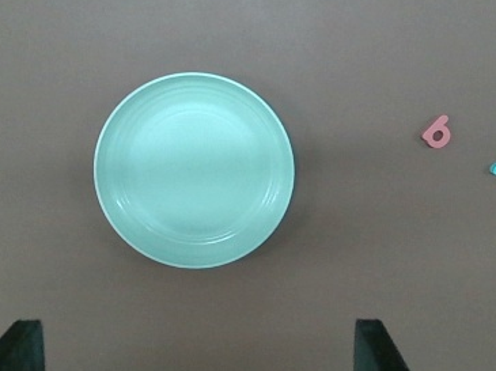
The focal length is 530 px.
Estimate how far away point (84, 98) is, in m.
0.538
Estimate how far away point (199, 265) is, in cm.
53.4
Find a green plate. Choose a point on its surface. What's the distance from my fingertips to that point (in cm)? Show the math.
Where the fingertips would meet: pixel (200, 331), depth: about 16.4 cm
Green plate: pixel (195, 154), depth: about 54.1 cm
Ahead = object depth - fingertip depth = 54.1 - 16.4 = 37.7 cm
Right of the fingertips: about -2.9 cm
Down from the fingertips: about -4.0 cm
Distance = sqrt(ahead^2 + right^2 + down^2) = sqrt(37.7^2 + (-2.9)^2 + (-4.0)^2) = 38.0 cm
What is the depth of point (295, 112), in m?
0.539
